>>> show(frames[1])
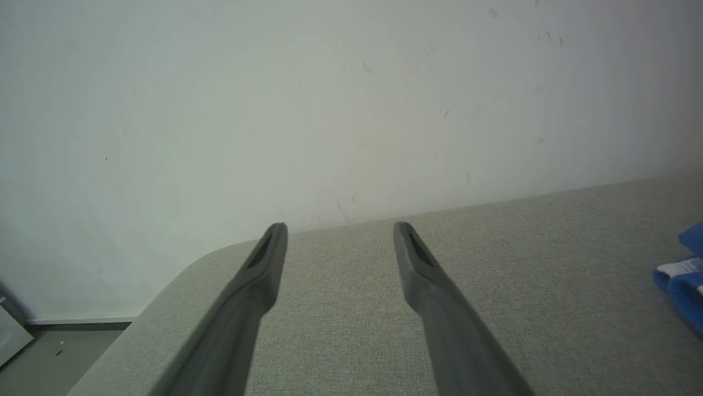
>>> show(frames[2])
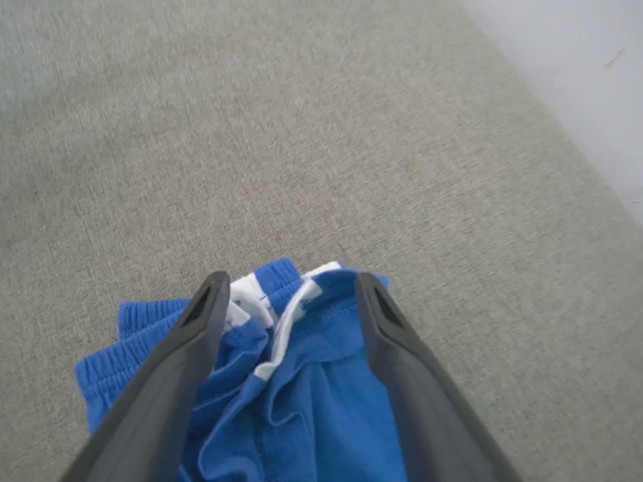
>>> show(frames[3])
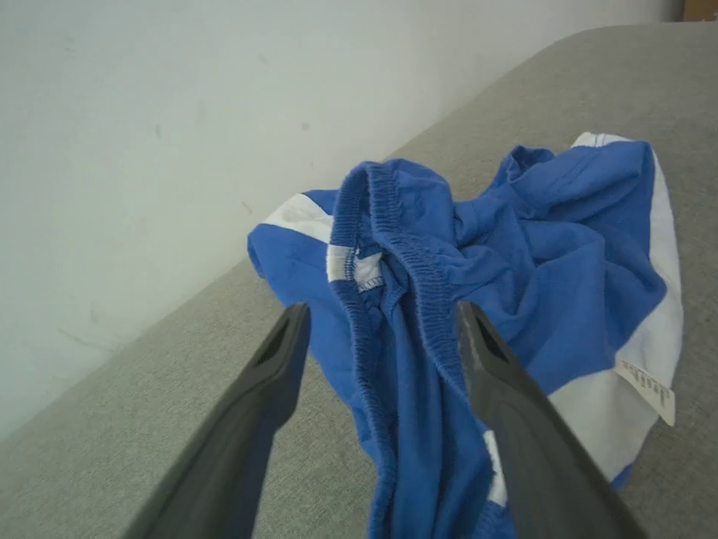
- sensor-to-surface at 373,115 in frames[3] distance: 49.7 centimetres
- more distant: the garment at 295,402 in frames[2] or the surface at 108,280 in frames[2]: the surface at 108,280 in frames[2]
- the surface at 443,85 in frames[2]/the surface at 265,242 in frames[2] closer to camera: the surface at 265,242 in frames[2]
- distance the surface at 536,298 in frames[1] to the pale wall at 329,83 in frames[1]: 38.6 centimetres
